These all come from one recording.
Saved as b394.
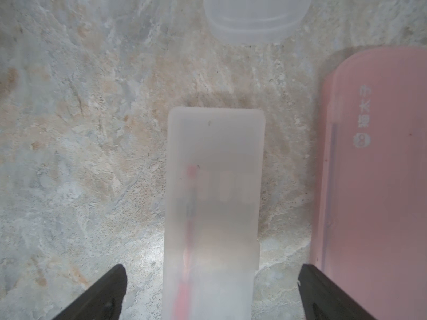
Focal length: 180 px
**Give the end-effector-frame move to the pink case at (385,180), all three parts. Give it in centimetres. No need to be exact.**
right by 12 cm / up by 2 cm / forward by 5 cm

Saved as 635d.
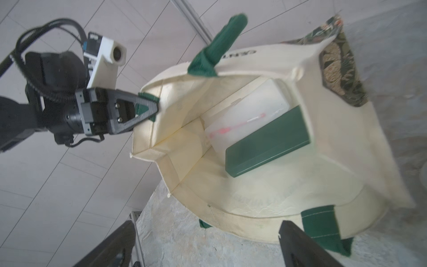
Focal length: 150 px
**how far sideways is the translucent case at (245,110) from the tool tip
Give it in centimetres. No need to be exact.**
right by 7 cm

